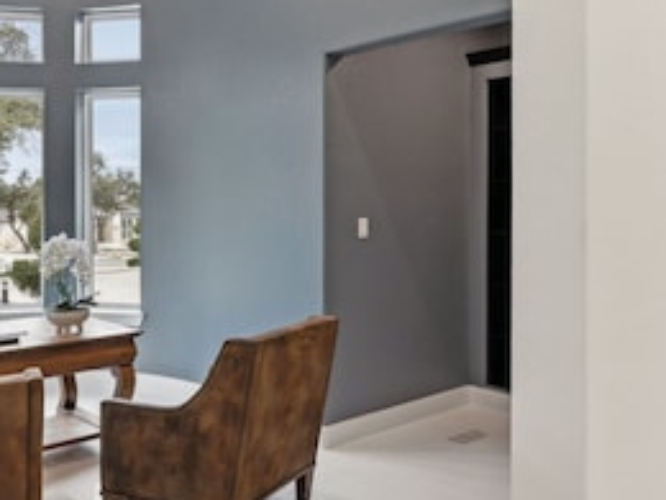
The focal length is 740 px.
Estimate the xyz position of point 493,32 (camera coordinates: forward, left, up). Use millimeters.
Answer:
(4859, -1062, 1449)

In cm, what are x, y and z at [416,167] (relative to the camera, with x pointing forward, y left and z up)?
(471, -53, 53)

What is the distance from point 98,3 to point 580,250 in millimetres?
4717

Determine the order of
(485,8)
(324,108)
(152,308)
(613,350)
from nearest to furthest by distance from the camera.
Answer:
(613,350) → (485,8) → (324,108) → (152,308)

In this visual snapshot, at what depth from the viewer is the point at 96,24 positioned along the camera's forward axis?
19.7ft

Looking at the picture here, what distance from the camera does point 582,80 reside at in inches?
95.9

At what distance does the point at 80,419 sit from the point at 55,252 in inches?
44.1

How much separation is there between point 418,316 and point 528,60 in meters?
2.43

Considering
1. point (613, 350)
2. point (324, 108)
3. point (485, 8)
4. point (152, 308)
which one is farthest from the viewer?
point (152, 308)

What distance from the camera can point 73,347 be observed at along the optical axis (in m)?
3.80

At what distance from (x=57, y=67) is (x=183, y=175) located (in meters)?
1.60

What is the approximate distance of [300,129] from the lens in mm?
4364

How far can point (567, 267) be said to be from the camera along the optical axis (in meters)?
2.49

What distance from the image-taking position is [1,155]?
5.95 metres

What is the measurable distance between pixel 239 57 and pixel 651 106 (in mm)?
2850

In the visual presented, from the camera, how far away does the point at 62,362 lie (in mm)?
3763

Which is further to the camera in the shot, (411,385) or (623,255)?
(411,385)

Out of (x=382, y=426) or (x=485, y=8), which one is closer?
(x=485, y=8)

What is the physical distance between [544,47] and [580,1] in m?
0.19

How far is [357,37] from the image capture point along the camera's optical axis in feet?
13.2

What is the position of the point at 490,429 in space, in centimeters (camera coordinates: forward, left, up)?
(452, -96, -109)

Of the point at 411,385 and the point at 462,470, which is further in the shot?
the point at 411,385

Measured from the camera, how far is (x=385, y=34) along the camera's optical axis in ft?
12.6
